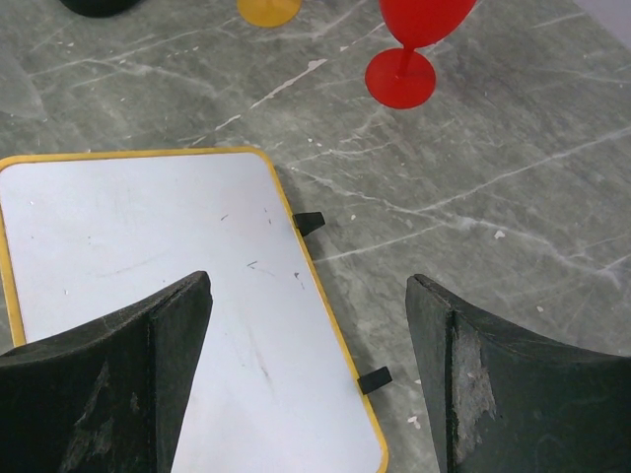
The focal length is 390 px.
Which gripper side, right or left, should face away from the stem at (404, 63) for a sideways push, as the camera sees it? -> Left
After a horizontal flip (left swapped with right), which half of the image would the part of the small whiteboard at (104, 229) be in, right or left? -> Right
